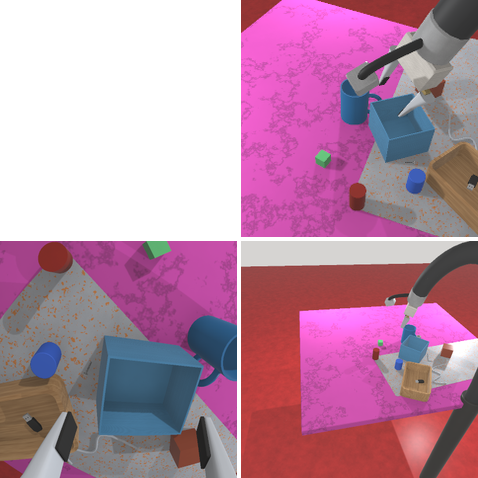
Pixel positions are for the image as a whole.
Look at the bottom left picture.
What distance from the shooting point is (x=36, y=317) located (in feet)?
0.88

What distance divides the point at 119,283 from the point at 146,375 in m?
0.14

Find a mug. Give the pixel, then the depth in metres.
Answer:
[215, 343], 0.230 metres

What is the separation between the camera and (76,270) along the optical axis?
25.2cm

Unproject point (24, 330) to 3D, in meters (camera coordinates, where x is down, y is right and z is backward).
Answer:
(-0.041, -0.134, -0.272)

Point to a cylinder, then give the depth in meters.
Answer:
(46, 360), 0.245 meters

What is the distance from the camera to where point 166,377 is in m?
0.32

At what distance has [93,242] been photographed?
0.790 ft

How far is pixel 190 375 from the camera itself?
257 mm

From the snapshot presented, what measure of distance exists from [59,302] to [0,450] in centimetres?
27.7

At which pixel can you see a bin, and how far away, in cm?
[144, 387], 32.5 cm

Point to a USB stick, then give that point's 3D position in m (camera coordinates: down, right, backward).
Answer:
(32, 423), at (0.104, -0.147, -0.317)

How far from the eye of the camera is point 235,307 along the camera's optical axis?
29.5 centimetres

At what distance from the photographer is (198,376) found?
23.8 cm

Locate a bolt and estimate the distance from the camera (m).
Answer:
(85,373), 0.302 m

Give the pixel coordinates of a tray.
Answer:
(6, 418)

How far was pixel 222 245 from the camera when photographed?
0.25 metres

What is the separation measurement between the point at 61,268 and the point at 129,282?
0.10m

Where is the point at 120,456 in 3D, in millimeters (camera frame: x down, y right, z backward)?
(191, -3, -380)
